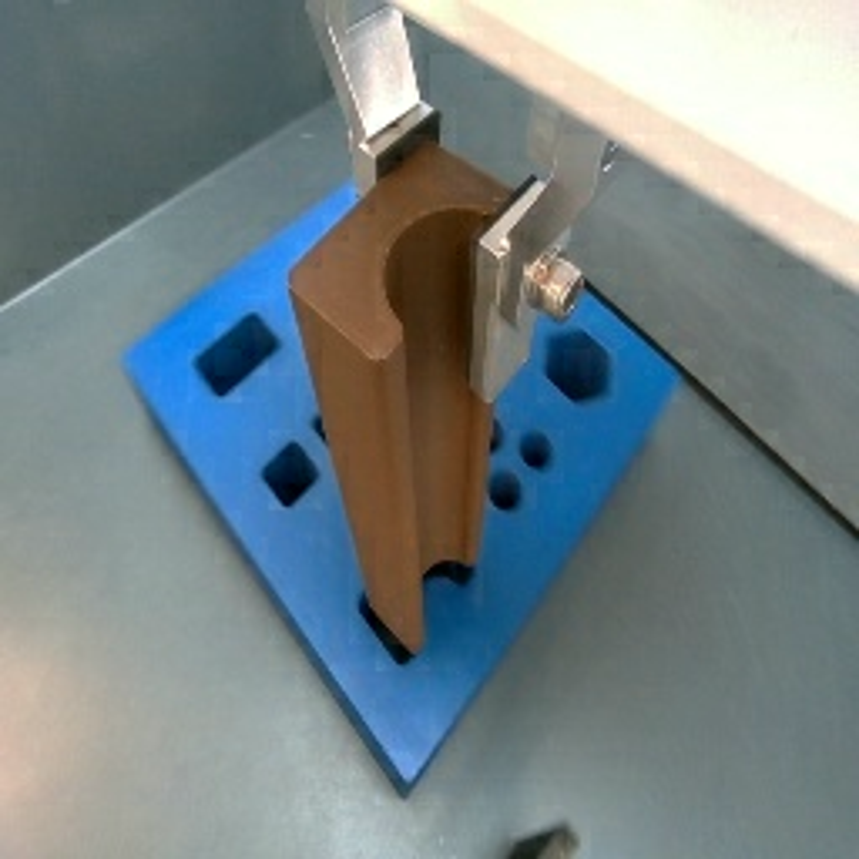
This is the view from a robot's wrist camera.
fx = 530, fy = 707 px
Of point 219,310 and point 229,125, point 229,125 is lower.
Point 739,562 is 0.000 m above the tabletop.
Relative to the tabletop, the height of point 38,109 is 0.074 m.
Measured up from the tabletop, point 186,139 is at 0.027 m.
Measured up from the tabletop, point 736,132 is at 0.248 m.
